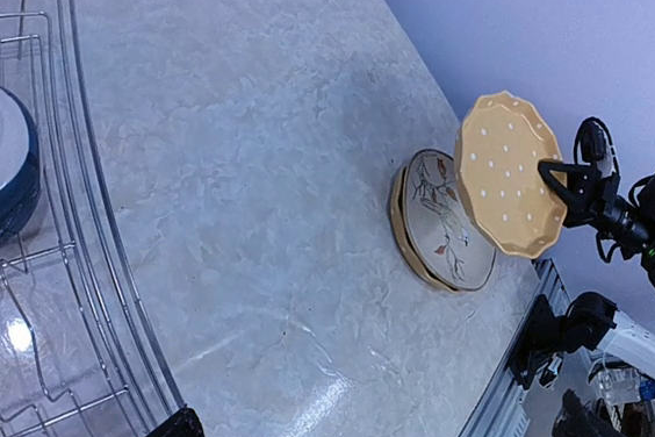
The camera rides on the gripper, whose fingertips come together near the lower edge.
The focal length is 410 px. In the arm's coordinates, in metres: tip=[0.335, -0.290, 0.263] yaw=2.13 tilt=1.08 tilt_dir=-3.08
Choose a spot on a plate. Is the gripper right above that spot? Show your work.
Plate: at (504, 137)
Spot straight below the gripper: (159, 402)
Gap right in the picture ≈ 0.288 m
Gap up in the picture ≈ 0.285 m
Picture right, in the arm's axes = (cos(yaw), sin(yaw)) = (cos(2.13), sin(2.13)) = (-0.531, 0.848)
Picture up, in the arm's axes = (-sin(yaw), cos(yaw)) = (-0.848, -0.531)
Move = gap right * picture right + gap up * picture up = 0.288 * (-0.531, 0.848) + 0.285 * (-0.848, -0.531) = (-0.395, 0.093) m
Target = tip + move = (0.335, -0.290) + (-0.395, 0.093) = (-0.060, -0.197) m
Distance to move = sqrt((-0.395)^2 + 0.093^2) = 0.406 m
Lined up (within 0.02 m)? 0.406 >= 0.02, so no
